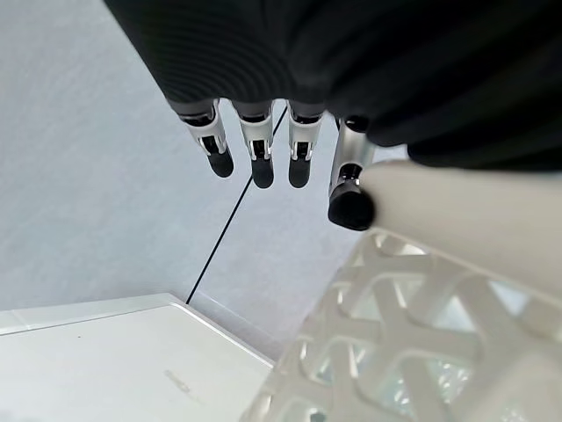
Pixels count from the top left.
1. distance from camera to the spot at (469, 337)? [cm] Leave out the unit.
9.2
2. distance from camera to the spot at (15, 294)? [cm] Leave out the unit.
48.1
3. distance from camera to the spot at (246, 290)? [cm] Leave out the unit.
46.6
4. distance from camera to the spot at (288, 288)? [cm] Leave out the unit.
45.7
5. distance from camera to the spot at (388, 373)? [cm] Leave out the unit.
9.6
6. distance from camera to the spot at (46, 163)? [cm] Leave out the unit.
49.7
